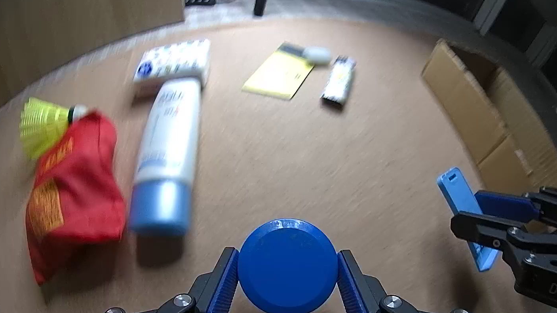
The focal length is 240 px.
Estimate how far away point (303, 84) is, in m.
0.263
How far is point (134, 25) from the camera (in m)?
0.287
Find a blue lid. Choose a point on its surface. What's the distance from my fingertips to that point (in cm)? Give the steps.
Where the fingertips would meet: pixel (287, 252), depth ~ 13.1 cm
Blue lid: pixel (287, 261), depth ~ 10.7 cm
Ahead = object depth - fingertip depth = 10.7 - 13.1 = -2.4 cm
Right of the fingertips ~ 0.0 cm
Down from the fingertips ~ -0.2 cm
Straight-line distance = sqrt(ahead**2 + right**2 + down**2) = sqrt((-2.4)**2 + 0.0**2 + (-0.2)**2) = 2.4 cm
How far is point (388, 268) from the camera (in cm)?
17.9
